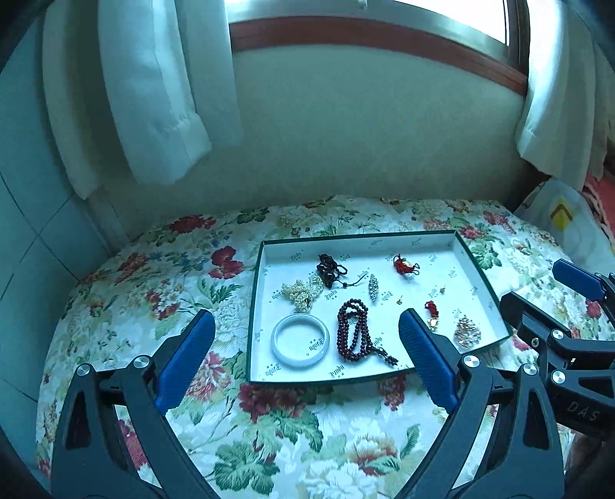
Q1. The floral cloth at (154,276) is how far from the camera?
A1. 36.6 centimetres.

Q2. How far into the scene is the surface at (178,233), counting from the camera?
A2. 47.7 centimetres.

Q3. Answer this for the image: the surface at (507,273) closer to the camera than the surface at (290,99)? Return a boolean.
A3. True

